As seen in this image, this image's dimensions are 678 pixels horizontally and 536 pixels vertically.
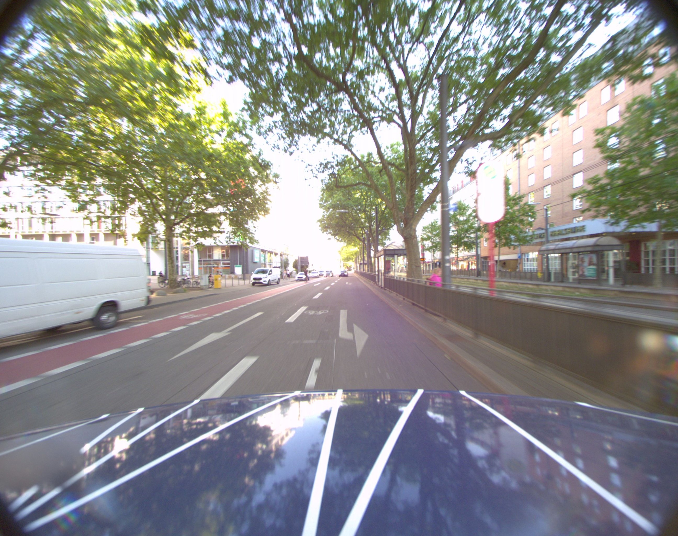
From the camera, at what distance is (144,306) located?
8.49 meters

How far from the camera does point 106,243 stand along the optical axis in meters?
48.5

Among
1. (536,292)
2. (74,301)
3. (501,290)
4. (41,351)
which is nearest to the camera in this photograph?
(41,351)

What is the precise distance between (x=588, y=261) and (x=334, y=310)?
19185 mm

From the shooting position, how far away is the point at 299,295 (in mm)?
16050

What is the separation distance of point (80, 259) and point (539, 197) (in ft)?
159

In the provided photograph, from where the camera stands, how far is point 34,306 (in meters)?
5.50

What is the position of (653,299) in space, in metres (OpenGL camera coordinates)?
(14.07, -1.31, -10.72)

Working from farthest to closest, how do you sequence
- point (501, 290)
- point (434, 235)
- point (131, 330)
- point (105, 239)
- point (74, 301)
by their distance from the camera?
point (105, 239)
point (434, 235)
point (501, 290)
point (131, 330)
point (74, 301)

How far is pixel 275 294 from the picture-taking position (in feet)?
57.3

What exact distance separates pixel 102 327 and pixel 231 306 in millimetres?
5021

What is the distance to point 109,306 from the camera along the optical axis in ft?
24.6

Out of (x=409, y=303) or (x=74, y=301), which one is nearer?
(x=74, y=301)

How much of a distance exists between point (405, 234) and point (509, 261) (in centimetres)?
4576

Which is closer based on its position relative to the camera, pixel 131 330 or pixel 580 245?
pixel 131 330

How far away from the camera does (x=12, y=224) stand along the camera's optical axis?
14.6 metres

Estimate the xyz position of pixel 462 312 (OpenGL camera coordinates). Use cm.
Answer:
(249, -86, -484)

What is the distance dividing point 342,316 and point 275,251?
2415 inches

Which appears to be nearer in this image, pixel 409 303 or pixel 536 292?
pixel 409 303

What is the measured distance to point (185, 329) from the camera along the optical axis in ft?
24.2

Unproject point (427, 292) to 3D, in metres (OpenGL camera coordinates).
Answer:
(2.56, -0.64, -7.03)

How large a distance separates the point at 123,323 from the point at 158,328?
225cm

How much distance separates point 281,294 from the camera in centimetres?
1753
